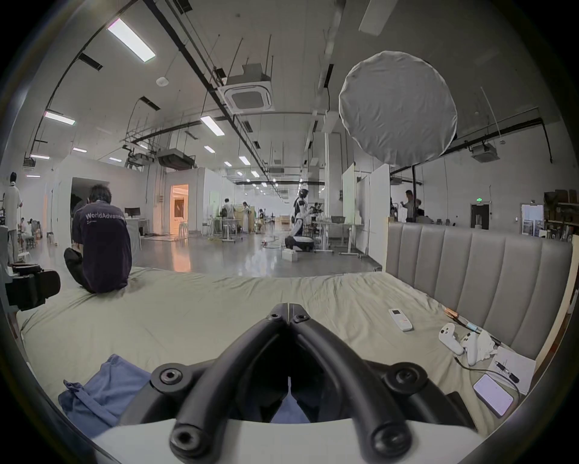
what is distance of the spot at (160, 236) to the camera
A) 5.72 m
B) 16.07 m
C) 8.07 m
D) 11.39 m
A
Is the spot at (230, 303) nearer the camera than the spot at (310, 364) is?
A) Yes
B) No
B
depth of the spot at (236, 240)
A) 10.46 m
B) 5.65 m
B
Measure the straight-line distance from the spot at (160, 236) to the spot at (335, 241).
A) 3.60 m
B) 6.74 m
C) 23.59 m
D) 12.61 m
B
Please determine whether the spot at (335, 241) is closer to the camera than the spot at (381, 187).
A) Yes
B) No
B
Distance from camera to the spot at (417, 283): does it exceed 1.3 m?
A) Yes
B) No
B
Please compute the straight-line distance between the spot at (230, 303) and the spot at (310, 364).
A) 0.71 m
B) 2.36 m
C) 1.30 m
A
